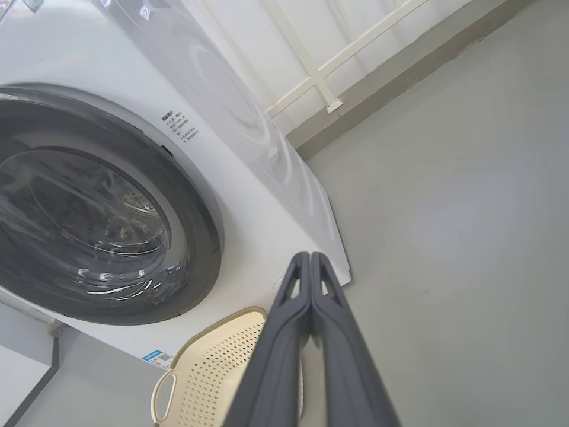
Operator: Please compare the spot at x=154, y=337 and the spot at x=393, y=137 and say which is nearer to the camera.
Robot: The spot at x=154, y=337.
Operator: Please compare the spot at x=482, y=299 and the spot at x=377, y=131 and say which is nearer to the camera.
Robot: The spot at x=482, y=299.
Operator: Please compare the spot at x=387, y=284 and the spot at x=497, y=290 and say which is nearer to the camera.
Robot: The spot at x=497, y=290.
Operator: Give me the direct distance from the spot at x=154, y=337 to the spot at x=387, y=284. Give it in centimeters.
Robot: 54.4 centimeters.
